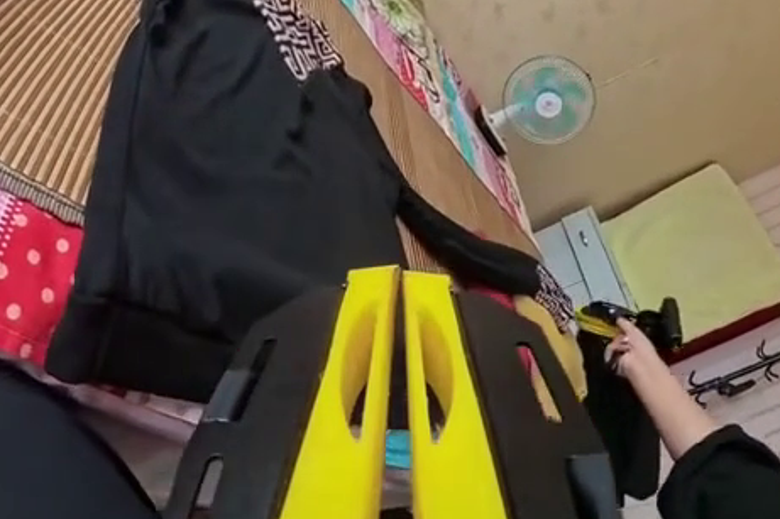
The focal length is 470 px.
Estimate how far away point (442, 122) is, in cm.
134.5
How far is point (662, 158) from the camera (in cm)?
257.1
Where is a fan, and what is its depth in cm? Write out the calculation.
Position in the image: (543, 100)
Edge pixels: (508, 79), (568, 139)
Size in pixels = √((568 - 508)² + (139 - 79)²) = 85 px
True size ≈ 35.5 cm
Distance = focal length × true size / size in pixels = 470 × 35.5 / 85 = 196.3 cm
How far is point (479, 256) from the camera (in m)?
0.805
